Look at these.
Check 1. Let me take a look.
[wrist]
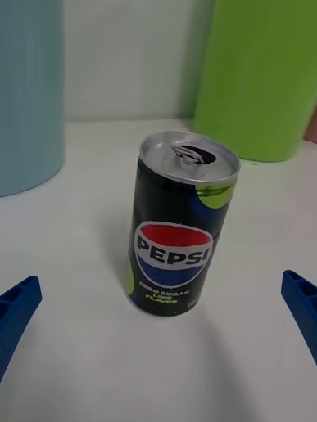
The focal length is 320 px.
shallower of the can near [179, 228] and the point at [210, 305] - the can near [179, 228]
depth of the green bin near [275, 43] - 0.314 metres
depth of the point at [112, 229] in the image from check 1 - 0.264 metres
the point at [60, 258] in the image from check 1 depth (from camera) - 0.233 metres
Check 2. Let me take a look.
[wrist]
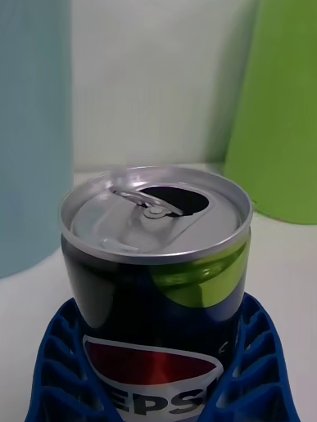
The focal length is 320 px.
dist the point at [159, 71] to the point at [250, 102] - 0.103 metres
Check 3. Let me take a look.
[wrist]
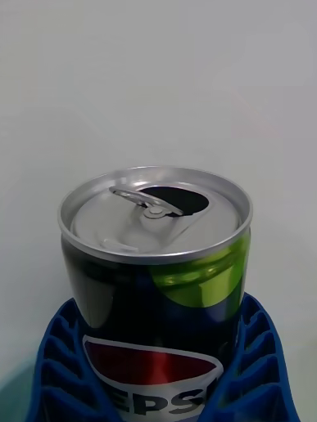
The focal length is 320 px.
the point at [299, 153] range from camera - 0.192 metres
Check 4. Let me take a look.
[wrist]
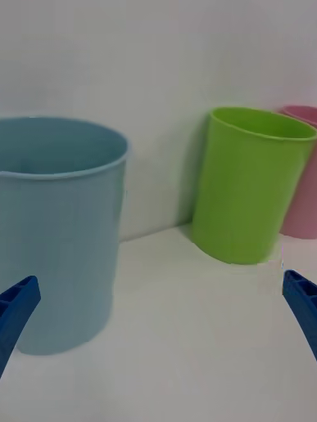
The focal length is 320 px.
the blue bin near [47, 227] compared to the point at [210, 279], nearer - the blue bin near [47, 227]
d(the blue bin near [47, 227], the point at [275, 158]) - 0.310 metres
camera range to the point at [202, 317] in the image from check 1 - 0.208 metres
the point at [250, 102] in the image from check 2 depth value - 0.314 metres
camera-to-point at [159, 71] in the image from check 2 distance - 0.338 metres
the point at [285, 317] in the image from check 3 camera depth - 0.266 metres
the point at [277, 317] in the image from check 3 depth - 0.264 metres
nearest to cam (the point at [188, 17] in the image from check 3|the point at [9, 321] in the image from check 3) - the point at [188, 17] in the image from check 3
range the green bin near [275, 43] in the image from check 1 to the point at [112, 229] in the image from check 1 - 0.248 metres
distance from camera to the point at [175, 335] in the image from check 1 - 0.195 metres
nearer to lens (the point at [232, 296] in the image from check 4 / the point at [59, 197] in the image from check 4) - the point at [59, 197] in the image from check 4
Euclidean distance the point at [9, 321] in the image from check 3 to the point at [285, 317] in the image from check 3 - 0.208 metres
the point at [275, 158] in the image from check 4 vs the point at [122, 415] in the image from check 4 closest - the point at [122, 415] in the image from check 4
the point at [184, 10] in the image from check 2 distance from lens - 0.308 metres
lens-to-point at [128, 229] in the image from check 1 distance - 0.267 metres
